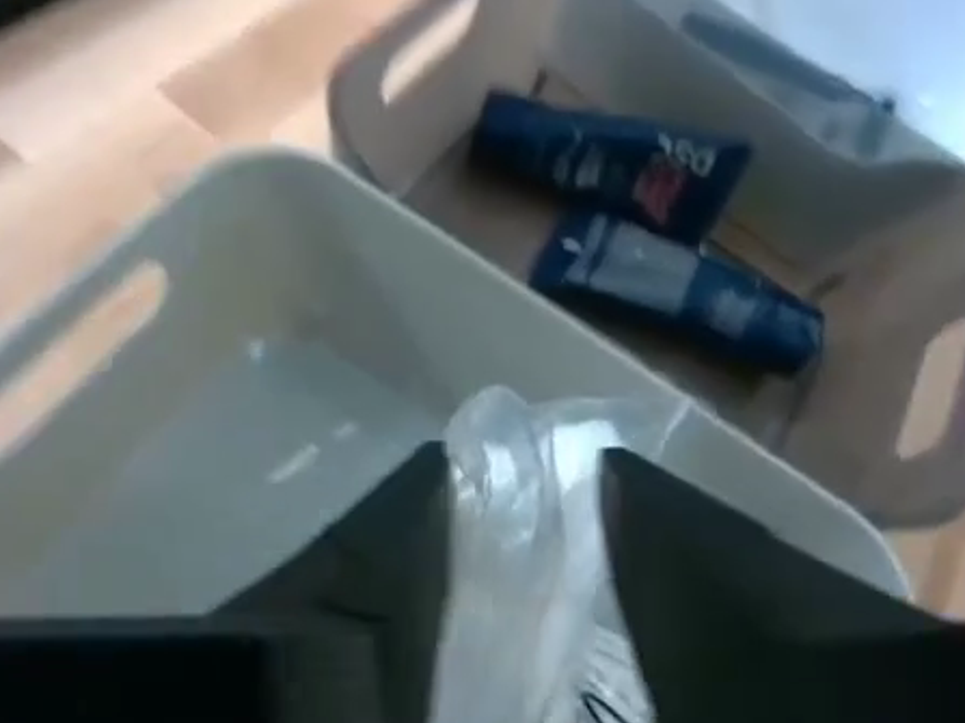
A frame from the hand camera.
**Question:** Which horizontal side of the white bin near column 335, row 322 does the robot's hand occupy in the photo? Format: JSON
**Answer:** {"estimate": "right"}

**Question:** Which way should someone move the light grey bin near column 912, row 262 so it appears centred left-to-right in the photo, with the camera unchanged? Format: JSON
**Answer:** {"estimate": "left"}

